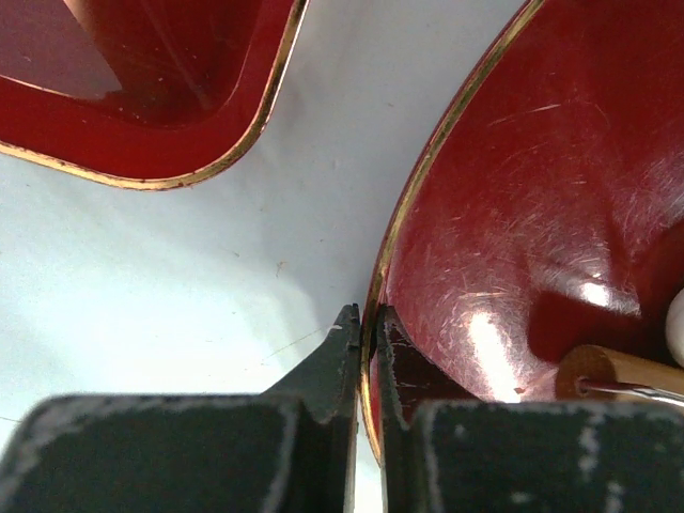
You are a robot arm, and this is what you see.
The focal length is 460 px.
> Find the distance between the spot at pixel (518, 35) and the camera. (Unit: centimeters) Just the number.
11.3
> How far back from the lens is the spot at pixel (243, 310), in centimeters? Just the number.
15.1
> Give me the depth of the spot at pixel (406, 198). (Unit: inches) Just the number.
5.2
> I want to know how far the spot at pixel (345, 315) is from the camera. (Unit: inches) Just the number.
5.2
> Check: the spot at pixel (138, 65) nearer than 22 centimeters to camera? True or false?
true
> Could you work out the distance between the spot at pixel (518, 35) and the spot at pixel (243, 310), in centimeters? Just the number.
11.2
